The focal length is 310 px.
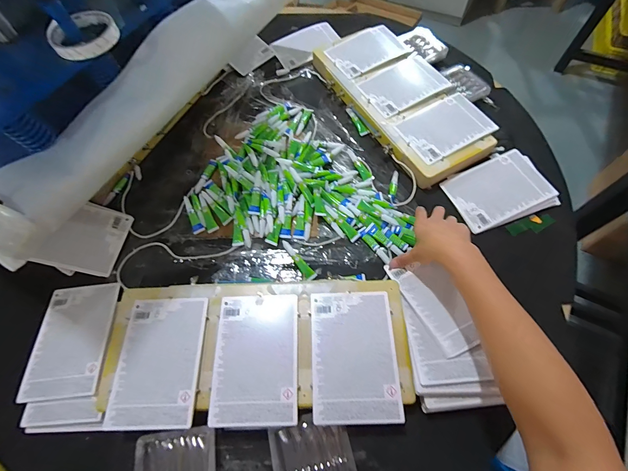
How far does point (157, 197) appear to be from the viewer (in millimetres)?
588

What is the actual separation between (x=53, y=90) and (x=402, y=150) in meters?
0.549

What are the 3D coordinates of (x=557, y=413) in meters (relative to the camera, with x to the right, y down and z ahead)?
(0.217, 0.158, 0.274)

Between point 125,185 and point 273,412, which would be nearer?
point 273,412

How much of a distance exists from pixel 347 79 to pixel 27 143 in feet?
1.869

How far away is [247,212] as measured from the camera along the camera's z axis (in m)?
0.548

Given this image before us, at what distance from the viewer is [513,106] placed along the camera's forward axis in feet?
2.148

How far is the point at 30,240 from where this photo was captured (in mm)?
411

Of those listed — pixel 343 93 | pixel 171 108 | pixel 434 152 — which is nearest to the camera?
pixel 171 108

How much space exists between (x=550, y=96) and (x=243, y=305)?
216.2 centimetres

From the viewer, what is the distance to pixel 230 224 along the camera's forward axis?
0.559 metres

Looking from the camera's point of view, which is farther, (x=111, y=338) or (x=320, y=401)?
(x=111, y=338)

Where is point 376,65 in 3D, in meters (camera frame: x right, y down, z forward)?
(0.138, -0.373, 0.676)

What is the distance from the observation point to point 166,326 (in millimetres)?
450

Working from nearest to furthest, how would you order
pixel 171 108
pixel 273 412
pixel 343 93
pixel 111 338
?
1. pixel 273 412
2. pixel 111 338
3. pixel 171 108
4. pixel 343 93

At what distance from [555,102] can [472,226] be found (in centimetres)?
177.2

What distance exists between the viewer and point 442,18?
6.678ft

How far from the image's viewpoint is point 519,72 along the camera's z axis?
1.853 metres

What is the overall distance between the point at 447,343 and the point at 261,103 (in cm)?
60.2

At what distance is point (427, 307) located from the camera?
454 mm

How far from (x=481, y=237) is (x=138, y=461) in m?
0.614

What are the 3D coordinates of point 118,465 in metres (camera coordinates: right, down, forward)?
(-0.261, 0.307, 0.411)

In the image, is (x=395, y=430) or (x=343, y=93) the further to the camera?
(x=343, y=93)
